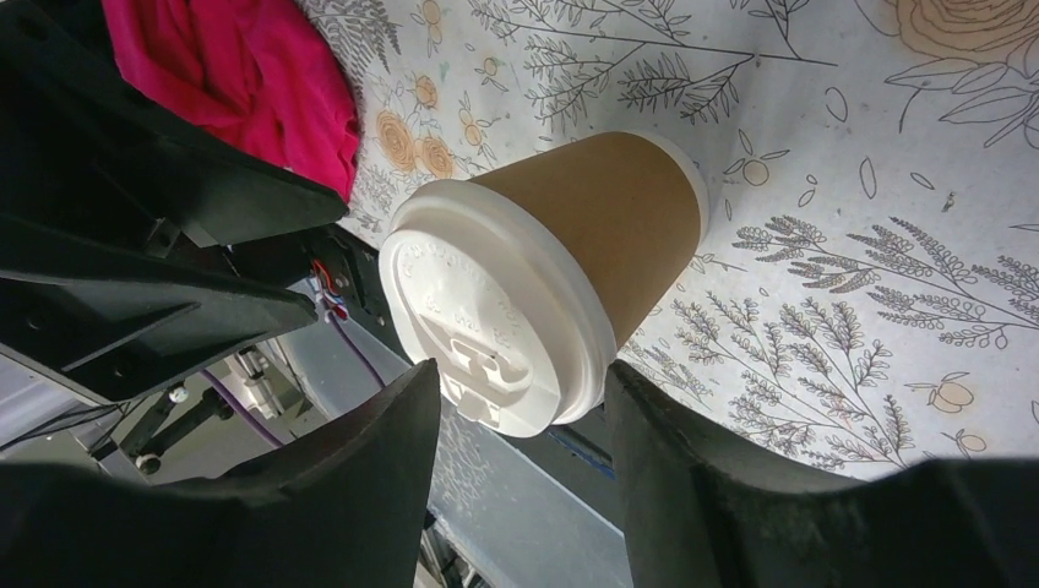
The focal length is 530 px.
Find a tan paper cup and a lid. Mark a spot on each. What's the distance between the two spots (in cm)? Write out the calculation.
Tan paper cup: pixel (536, 254), depth ≈ 13.8 cm
Lid: pixel (495, 306), depth ≈ 14.6 cm
Offset across the image ≈ 1.8 cm
Depth offset = 14.6 - 13.8 = 0.8 cm
Straight-line distance = √(offset across the image² + depth offset²) = √(1.8² + 0.8²) = 2.0 cm
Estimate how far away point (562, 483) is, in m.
0.42
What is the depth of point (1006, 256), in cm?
14.7
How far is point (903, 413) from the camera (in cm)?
19.2
